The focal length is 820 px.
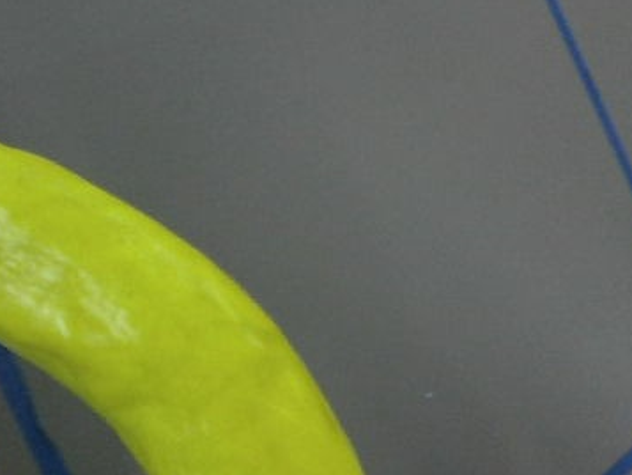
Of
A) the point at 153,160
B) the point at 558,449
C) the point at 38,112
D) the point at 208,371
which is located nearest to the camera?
the point at 208,371

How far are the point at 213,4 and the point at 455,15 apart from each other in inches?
6.26

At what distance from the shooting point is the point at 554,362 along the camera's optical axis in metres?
0.484

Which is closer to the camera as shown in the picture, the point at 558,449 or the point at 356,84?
the point at 356,84

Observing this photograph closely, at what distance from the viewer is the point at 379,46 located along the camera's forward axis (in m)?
0.449

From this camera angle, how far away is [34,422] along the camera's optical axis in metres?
0.322

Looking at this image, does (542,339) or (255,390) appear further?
(542,339)

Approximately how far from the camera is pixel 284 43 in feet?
1.359

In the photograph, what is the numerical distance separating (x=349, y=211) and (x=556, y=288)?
0.483ft

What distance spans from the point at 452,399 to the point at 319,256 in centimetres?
10.6

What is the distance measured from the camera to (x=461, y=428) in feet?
1.445

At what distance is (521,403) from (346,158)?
166mm

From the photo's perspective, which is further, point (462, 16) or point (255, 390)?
point (462, 16)

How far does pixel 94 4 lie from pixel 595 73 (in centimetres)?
33.2

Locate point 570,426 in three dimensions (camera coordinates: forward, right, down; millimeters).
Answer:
(482, 142, 105)

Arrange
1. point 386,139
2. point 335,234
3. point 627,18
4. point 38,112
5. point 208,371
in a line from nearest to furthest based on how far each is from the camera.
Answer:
point 208,371
point 38,112
point 335,234
point 386,139
point 627,18

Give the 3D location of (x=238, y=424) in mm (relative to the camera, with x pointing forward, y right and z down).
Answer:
(149, -14, 34)

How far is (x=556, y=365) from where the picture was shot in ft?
1.587

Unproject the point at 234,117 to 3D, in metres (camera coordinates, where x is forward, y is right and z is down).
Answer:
(0.392, -0.039, -0.058)

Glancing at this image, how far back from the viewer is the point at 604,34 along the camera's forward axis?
1.814 feet

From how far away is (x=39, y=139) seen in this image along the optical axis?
339 mm

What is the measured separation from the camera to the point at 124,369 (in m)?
0.148

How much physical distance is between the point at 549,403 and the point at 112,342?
14.80 inches
